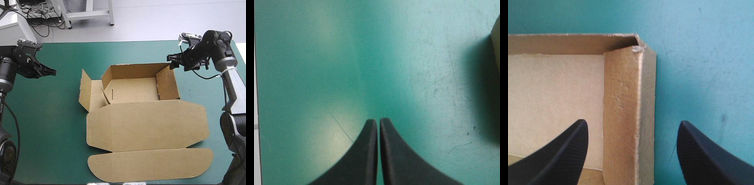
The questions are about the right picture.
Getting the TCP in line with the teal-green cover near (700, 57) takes 9.0 centimeters to the right and 1.6 centimeters up.
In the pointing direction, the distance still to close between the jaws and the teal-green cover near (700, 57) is 14.2 centimeters.
